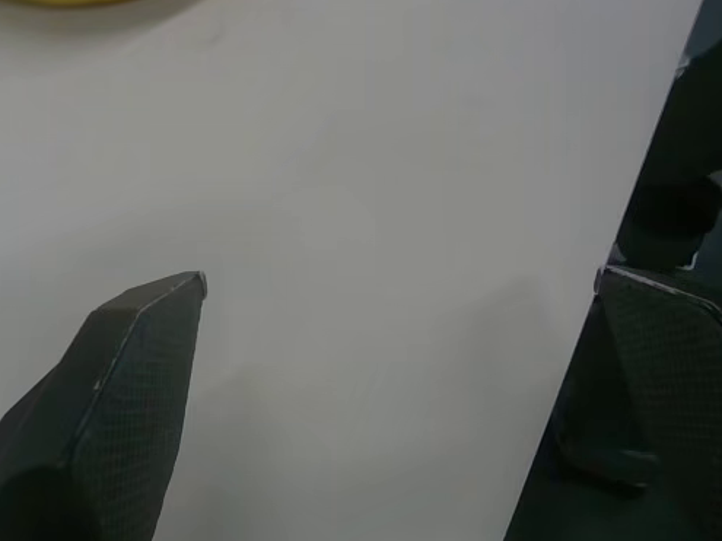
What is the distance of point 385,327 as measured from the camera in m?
0.13

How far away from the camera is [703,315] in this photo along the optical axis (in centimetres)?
7.5

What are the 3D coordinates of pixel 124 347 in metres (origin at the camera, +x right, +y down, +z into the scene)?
(-0.028, 0.009, 0.067)

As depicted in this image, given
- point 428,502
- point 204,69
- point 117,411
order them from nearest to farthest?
1. point 117,411
2. point 428,502
3. point 204,69

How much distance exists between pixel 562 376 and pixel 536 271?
0.077 feet

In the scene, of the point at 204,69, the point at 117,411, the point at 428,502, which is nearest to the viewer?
the point at 117,411

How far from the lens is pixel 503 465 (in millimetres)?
116

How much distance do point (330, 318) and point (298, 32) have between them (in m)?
0.09

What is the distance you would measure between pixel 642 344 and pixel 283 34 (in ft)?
0.41

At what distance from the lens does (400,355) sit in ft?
0.41

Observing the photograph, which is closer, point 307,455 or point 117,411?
point 117,411

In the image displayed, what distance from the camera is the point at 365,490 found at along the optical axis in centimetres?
11.2

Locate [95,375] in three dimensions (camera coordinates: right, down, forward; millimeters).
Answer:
(-29, 12, 62)

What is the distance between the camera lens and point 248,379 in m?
0.12

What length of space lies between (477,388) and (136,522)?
0.07 m

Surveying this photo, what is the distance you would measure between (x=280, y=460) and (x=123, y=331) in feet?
0.18

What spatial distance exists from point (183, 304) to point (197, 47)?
0.334 ft

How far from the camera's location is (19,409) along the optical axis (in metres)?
0.06

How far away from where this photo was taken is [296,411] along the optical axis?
0.12 m

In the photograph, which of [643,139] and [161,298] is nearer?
[161,298]

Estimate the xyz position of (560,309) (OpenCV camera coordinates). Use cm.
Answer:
(4.3, 0.9, 12.8)

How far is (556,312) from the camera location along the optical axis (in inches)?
5.04

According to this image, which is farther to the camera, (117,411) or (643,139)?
(643,139)
